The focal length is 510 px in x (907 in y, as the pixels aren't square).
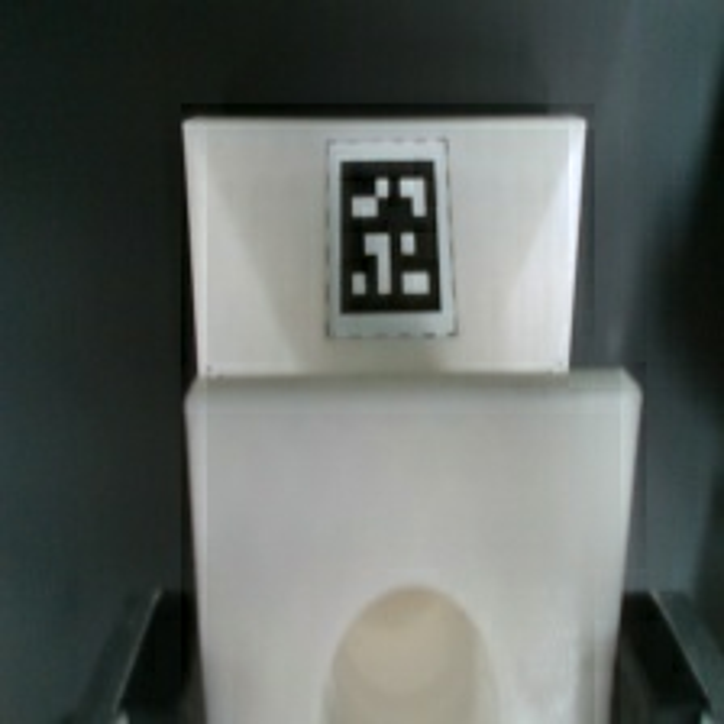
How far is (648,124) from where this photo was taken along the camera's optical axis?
13.1 cm

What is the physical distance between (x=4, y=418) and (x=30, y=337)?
1.6 centimetres

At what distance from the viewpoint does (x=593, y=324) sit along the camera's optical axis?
139 millimetres

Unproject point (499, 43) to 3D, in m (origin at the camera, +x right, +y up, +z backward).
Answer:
(0.032, 0.043, -0.126)

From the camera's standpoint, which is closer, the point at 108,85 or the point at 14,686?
the point at 108,85

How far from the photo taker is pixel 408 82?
4.99 inches

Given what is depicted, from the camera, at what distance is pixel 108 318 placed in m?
0.14

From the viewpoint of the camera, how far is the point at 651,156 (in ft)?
0.43

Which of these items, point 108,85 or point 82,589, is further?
point 82,589

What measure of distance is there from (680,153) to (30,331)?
17.2 centimetres

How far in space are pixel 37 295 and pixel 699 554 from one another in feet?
0.63

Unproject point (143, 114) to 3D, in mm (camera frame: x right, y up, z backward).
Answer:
(-55, 34, -127)

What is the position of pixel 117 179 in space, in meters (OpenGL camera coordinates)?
(-0.063, 0.025, -0.129)

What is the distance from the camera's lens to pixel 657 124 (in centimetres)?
13.1

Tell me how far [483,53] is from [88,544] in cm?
13.1

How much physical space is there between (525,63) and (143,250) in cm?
10.0

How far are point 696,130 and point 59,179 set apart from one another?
0.16 m

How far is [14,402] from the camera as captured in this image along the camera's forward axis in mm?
138

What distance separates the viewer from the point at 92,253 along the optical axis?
132 mm

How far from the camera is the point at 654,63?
0.420 ft
